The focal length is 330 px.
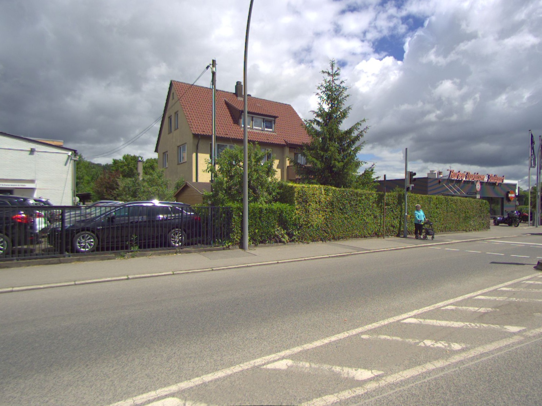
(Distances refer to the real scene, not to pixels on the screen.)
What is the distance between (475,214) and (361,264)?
16822 millimetres

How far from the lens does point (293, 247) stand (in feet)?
37.8

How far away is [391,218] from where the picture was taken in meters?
16.3

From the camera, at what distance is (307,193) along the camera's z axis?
12.9 meters

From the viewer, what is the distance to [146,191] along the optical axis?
20.6 meters

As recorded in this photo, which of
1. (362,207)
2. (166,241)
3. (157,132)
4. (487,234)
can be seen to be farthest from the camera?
(157,132)

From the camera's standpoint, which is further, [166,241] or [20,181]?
[20,181]

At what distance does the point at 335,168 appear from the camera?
18024 millimetres

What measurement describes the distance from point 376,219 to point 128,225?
1072 centimetres

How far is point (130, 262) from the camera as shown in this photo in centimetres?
840

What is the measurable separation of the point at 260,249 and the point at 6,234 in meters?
6.91

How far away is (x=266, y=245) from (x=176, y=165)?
55.2ft

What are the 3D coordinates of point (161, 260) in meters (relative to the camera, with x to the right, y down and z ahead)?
(-2.83, 1.41, 8.54)

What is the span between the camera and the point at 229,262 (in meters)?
8.89

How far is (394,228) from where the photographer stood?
53.9 ft

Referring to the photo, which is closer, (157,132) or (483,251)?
(483,251)

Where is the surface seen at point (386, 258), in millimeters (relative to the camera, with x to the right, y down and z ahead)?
(3357, 1562, 9738)

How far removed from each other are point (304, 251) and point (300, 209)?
244 centimetres

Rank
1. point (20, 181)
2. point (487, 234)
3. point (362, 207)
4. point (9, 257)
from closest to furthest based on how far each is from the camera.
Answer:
1. point (9, 257)
2. point (362, 207)
3. point (487, 234)
4. point (20, 181)

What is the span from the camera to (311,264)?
879 centimetres

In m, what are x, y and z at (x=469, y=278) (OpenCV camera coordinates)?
(4.08, 1.49, 6.89)

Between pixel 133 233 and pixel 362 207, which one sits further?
pixel 362 207

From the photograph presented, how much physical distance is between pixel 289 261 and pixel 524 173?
2974 centimetres
